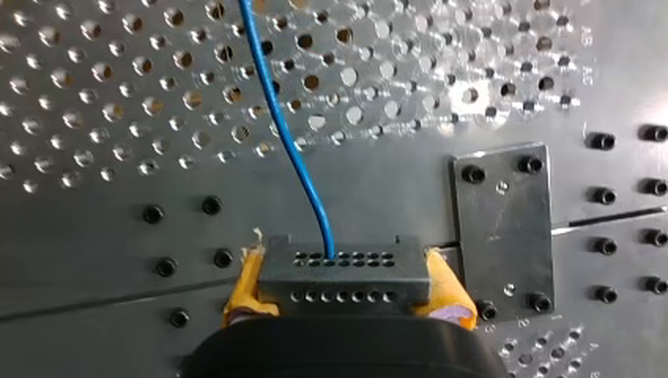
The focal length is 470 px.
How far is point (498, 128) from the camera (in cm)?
25.2
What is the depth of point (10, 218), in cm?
24.7
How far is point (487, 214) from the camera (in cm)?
25.7
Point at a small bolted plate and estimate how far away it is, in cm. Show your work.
Pixel: (504, 196)
Edge pixels: (498, 151), (518, 316)
Size in pixels = √((518 − 498)² + (316 − 151)²) = 166 px
Real size ≈ 9.6 cm
Depth = focal length × real size ÷ size in pixels = 470 × 9.6 ÷ 166 = 27.2 cm
